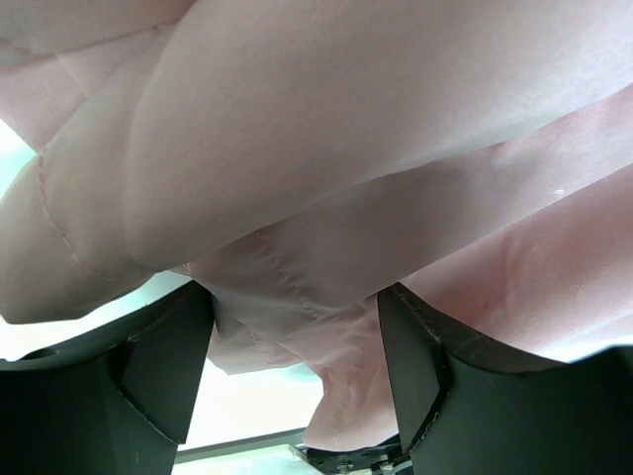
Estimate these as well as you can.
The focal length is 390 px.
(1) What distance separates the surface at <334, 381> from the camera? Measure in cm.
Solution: In camera coordinates, the surface at <334, 381> has a depth of 16.0 centimetres.
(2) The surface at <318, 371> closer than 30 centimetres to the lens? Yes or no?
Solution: Yes
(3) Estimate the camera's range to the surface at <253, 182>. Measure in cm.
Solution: The z-distance from the camera to the surface at <253, 182> is 6.9 centimetres.
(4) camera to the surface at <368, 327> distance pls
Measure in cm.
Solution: Seen from the camera, the surface at <368, 327> lies at a depth of 14.8 centimetres.
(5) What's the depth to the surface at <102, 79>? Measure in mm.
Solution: The surface at <102, 79> is at a depth of 83 millimetres.
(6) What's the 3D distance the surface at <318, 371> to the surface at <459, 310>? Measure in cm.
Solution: The real-world distance between the surface at <318, 371> and the surface at <459, 310> is approximately 6.2 centimetres.
